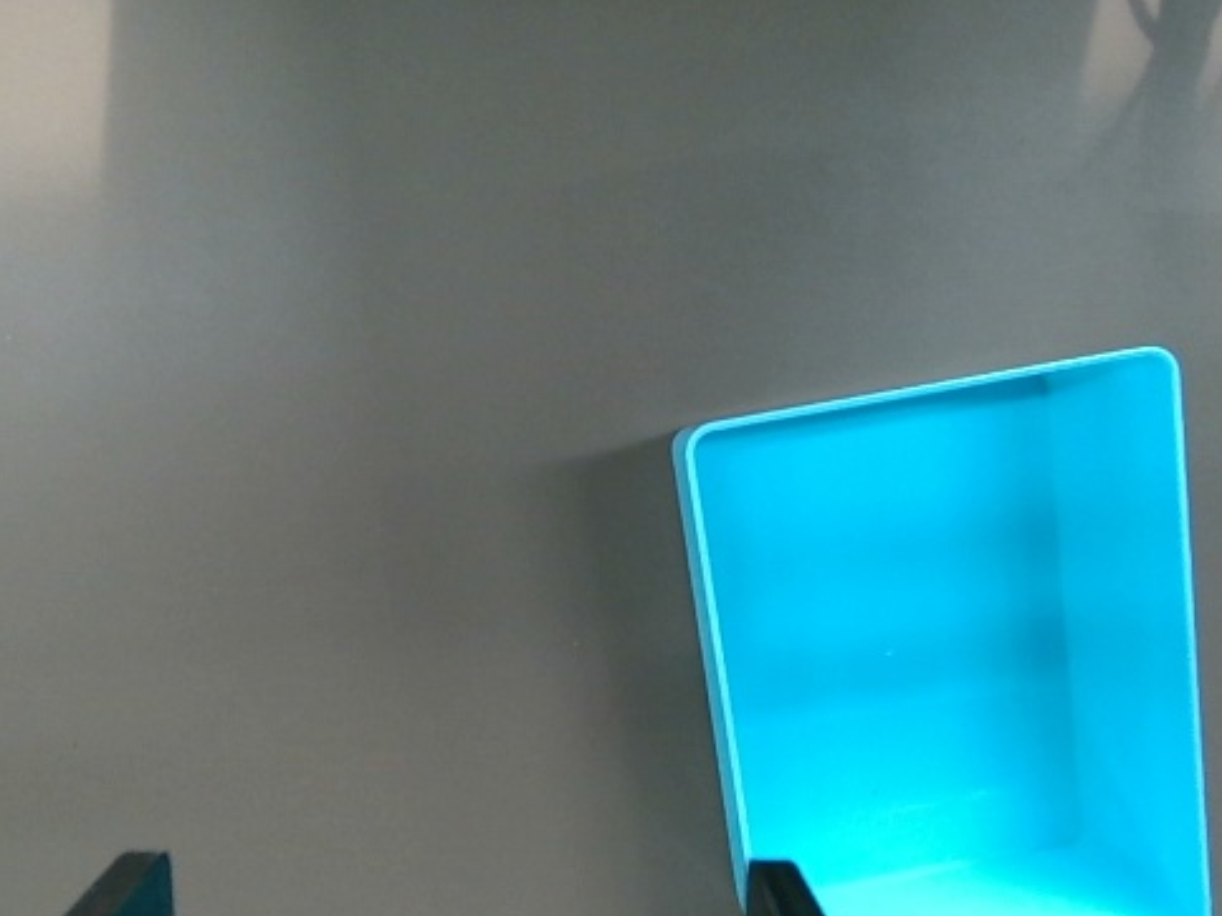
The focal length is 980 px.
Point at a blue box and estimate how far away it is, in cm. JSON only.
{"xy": [944, 603], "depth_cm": 56.1}
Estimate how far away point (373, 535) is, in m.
0.544
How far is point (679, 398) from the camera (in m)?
0.539
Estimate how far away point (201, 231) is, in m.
0.522
